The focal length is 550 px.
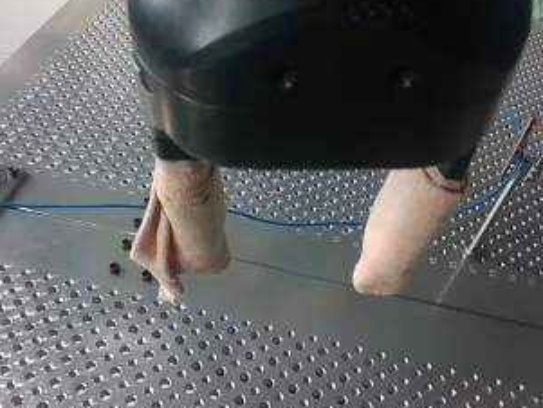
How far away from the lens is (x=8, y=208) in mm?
533

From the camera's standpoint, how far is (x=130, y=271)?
49.9 centimetres

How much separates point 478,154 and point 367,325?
1.058 ft

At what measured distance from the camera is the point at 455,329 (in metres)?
0.500

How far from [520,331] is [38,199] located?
480mm

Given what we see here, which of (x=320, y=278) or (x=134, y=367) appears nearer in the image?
(x=134, y=367)

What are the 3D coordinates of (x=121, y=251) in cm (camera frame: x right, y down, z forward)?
(-14.1, 4.5, 51.3)

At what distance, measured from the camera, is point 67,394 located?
41.0 cm

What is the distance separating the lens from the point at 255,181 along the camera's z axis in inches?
23.97

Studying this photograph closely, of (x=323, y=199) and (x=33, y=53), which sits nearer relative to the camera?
(x=323, y=199)

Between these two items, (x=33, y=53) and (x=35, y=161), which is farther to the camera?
(x=33, y=53)

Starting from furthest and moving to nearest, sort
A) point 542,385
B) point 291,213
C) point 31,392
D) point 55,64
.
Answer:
1. point 55,64
2. point 291,213
3. point 542,385
4. point 31,392

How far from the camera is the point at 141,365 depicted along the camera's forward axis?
1.423ft

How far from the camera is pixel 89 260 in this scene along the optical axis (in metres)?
0.502

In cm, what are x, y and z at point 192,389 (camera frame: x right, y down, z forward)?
(-6.3, 14.7, 43.1)

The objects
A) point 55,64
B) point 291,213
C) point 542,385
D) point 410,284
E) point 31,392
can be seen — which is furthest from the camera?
point 55,64

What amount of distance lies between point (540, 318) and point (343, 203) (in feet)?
0.732

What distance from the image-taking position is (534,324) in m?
0.517

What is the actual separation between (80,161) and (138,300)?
7.69 inches

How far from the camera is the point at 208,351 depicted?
0.451 meters

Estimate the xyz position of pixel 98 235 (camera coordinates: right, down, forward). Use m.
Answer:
(-0.166, 0.030, 0.524)

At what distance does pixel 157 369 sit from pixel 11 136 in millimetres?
333

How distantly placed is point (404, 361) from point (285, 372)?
0.350ft
